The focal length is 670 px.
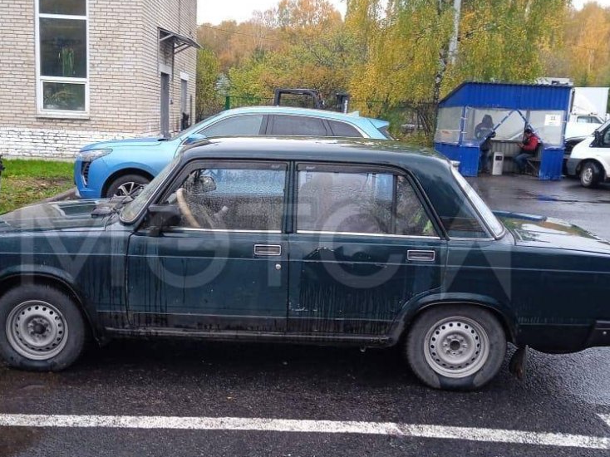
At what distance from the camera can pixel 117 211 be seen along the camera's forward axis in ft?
15.7

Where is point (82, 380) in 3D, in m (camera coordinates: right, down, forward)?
(-1.49, 1.02, 4.42)

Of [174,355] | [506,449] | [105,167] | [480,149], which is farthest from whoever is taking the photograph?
[480,149]

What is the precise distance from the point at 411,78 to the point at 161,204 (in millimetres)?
18713

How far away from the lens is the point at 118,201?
203 inches

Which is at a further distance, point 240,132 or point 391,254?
point 240,132

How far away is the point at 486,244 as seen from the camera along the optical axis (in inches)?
171

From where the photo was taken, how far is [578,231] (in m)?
5.19

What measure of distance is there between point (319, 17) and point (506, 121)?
31052mm

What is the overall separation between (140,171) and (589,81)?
68.3m

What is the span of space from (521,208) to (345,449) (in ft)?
35.5

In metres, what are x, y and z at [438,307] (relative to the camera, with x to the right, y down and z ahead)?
(0.86, 0.51, 4.40)

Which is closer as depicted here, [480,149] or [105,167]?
[105,167]

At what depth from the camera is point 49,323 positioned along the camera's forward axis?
443cm

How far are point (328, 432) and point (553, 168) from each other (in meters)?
17.4

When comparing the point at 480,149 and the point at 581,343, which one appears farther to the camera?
the point at 480,149

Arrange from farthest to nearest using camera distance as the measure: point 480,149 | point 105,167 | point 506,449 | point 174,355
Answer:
point 480,149, point 105,167, point 174,355, point 506,449

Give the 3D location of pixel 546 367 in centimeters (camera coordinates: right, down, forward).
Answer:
(179, 104, 509)

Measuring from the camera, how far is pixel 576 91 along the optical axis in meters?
37.9

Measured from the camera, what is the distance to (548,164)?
19511 millimetres

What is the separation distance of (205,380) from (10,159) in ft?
40.8

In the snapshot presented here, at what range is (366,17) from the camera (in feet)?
72.5

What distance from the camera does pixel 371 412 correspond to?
164 inches
